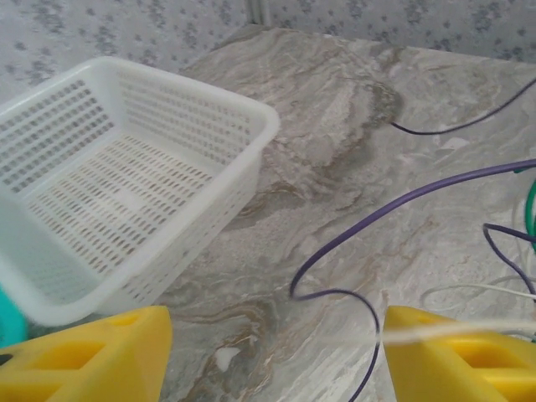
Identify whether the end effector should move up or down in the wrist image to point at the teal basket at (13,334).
down
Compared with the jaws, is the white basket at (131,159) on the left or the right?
left
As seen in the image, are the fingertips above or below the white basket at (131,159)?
below
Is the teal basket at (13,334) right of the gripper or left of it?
left
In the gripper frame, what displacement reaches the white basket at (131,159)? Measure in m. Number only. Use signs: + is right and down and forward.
-0.206, 0.075, 0.374
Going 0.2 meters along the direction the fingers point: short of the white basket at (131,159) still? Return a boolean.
true
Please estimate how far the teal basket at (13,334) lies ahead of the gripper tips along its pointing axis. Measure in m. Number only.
0.080
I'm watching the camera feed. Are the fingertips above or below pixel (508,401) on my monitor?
above
